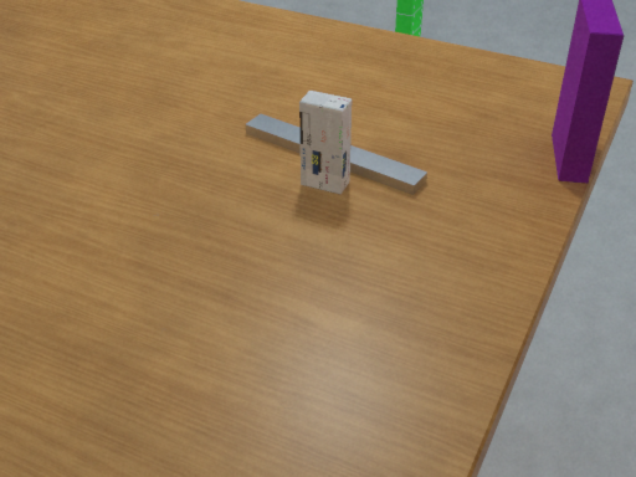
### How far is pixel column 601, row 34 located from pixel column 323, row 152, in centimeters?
~22.5 cm

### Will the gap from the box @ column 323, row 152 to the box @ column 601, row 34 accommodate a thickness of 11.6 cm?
Yes

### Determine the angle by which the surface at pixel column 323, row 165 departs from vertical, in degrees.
~0 degrees

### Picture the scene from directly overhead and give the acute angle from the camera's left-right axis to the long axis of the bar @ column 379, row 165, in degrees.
~34 degrees

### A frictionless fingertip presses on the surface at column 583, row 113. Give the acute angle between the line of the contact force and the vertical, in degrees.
~90 degrees

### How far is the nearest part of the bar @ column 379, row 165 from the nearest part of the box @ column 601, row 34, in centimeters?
~11.0 cm

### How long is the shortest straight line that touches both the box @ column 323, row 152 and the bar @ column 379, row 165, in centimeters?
~1.4 cm

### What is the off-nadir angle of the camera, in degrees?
~52 degrees

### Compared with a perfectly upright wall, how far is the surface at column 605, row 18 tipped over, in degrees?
~90 degrees

